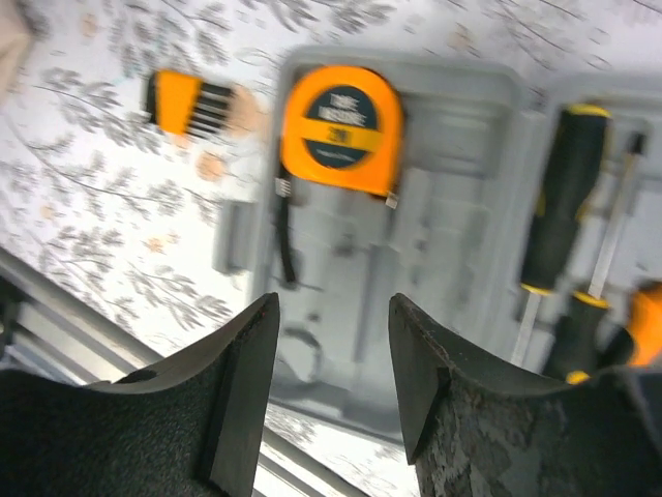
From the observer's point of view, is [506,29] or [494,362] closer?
[494,362]

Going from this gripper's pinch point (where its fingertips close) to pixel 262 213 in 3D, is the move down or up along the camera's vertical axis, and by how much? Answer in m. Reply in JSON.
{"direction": "up", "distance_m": 0.040}

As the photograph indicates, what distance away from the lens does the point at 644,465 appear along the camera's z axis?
0.032 metres

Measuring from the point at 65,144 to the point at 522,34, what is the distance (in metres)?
0.297

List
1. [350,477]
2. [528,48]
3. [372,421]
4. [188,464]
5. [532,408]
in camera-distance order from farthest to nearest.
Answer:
[350,477] → [372,421] → [528,48] → [188,464] → [532,408]

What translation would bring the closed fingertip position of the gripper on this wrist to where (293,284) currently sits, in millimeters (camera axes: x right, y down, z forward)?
(-24, 0, 90)

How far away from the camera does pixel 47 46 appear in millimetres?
274

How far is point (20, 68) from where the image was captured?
28.3 cm

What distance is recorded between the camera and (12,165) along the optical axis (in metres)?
0.301

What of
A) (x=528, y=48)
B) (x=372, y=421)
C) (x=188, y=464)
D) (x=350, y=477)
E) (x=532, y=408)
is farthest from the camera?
(x=350, y=477)

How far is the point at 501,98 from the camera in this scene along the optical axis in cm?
18.3

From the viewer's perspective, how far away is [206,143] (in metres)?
0.252

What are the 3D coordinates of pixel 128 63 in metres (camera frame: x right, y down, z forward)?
(-0.133, -0.122, 0.258)

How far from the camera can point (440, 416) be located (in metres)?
0.079

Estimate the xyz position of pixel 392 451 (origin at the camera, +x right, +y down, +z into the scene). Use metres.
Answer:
(0.036, 0.124, 0.251)

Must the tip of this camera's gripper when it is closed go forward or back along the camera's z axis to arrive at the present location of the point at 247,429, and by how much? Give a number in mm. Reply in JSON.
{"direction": "back", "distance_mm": 49}

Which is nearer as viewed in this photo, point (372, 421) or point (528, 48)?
point (528, 48)

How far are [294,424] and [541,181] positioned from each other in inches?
8.19

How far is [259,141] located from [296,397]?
155mm

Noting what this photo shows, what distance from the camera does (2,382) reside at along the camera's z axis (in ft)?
0.111

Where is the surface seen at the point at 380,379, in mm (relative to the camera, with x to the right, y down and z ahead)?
(27, 74, 238)

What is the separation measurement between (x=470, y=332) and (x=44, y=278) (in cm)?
31.4

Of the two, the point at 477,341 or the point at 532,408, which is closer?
the point at 532,408

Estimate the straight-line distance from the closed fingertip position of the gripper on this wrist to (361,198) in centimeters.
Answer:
8.0

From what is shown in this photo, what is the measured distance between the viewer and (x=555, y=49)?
7.48 inches

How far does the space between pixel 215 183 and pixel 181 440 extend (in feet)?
0.702

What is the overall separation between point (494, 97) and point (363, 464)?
0.743 feet
